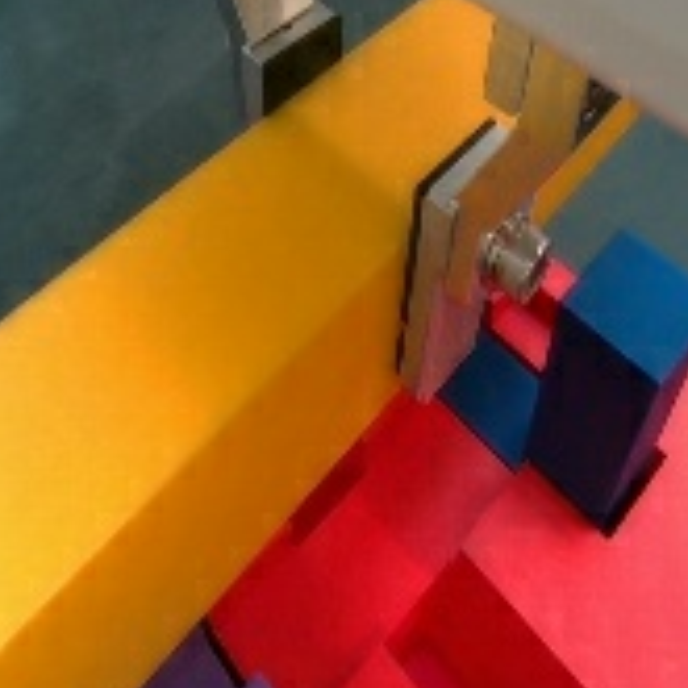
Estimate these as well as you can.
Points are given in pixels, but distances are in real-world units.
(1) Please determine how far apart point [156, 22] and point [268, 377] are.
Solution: 0.301 m or so.
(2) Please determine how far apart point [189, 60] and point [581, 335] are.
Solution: 0.266 m or so.
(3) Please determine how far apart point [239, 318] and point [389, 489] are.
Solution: 0.129 m or so.
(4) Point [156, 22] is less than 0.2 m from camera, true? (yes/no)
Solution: No
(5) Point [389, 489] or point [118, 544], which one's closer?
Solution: Pretty sure it's point [118, 544].
